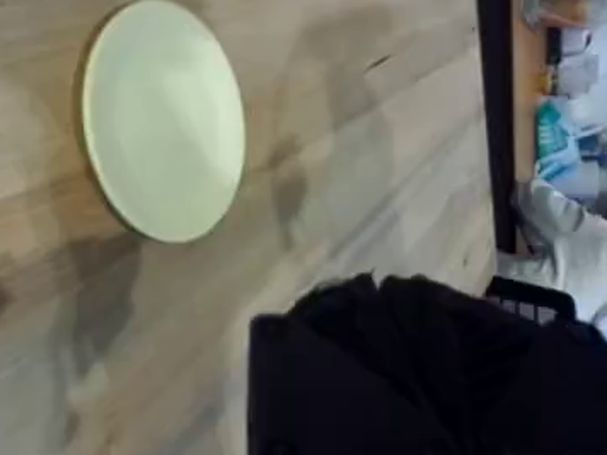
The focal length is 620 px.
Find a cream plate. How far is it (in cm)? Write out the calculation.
Pixel: (162, 109)
Endpoints: (163, 0), (163, 239)
Size in pixels = 239 - 0 = 239 px
True size ≈ 11.3 cm
Distance = focal length × true size / size in pixels = 620 × 11.3 / 239 = 29.3 cm
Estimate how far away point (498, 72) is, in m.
1.701
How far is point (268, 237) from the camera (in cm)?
38.6
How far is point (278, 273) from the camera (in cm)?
39.8
